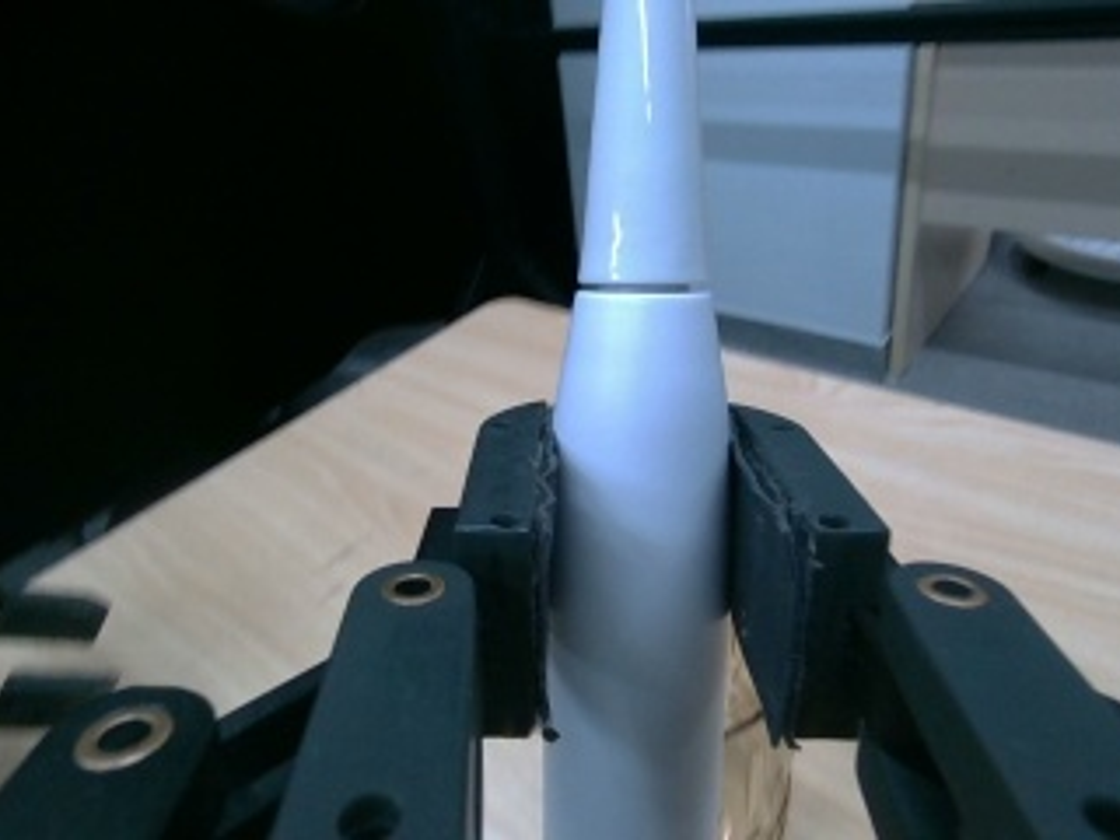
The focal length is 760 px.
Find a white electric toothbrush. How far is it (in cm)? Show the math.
Position in the image: (638, 400)
Edge pixels: (554, 418), (725, 422)
Apparent size = √((725 - 554)² + (422 - 418)²) = 171 px
Physical size ≈ 2.1 cm
Distance = focal length × physical size / apparent size = 760 × 2.1 / 171 = 9.3 cm
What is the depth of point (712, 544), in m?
0.095
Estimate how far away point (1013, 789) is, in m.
0.048
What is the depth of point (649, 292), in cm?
9.1
